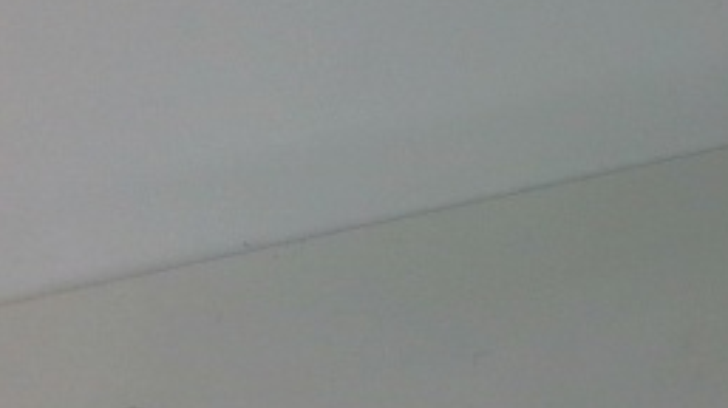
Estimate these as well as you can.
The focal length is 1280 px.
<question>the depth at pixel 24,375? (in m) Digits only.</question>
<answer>0.732</answer>
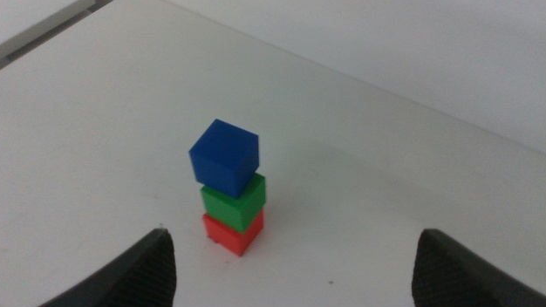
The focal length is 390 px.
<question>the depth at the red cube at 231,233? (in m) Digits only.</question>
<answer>0.429</answer>
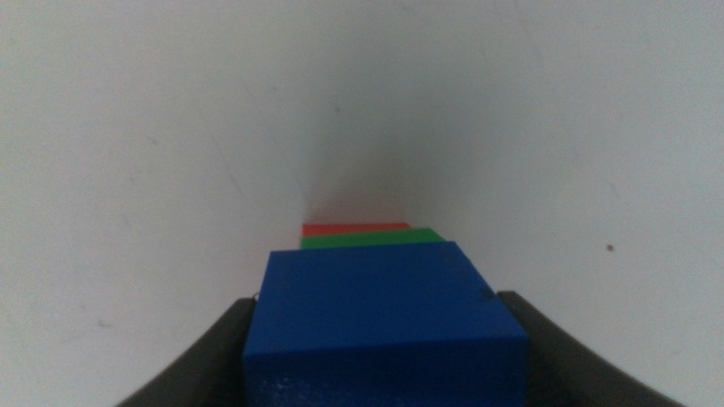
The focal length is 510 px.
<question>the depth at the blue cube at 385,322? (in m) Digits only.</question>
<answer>0.105</answer>
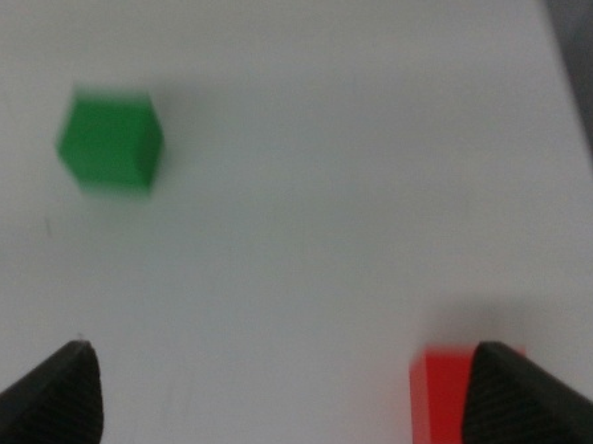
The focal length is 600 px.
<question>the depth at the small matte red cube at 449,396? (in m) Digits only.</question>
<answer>0.296</answer>
